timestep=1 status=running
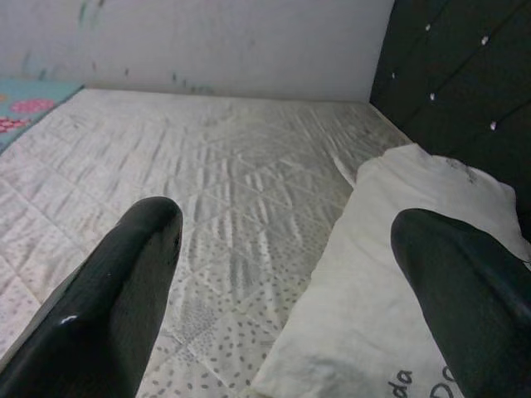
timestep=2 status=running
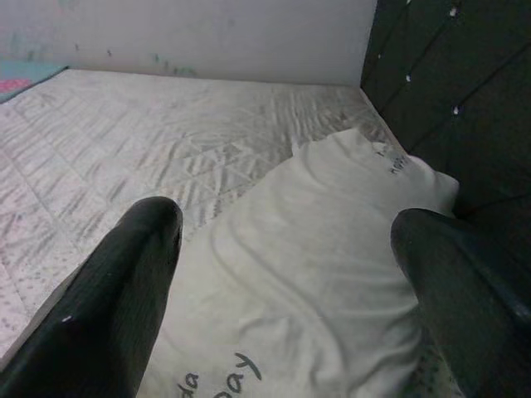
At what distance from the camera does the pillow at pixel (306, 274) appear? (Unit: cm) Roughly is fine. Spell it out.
Thirty-six centimetres

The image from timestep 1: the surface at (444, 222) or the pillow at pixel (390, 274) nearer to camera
The surface at (444, 222)

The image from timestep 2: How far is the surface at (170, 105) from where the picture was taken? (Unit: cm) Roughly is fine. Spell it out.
One hundred eight centimetres

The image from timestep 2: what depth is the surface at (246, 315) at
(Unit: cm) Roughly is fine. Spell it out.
Thirty-three centimetres

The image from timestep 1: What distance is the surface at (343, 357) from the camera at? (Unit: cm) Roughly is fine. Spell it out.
Thirty-eight centimetres

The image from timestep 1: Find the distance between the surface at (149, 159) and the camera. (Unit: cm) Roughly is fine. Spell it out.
Eighty-seven centimetres

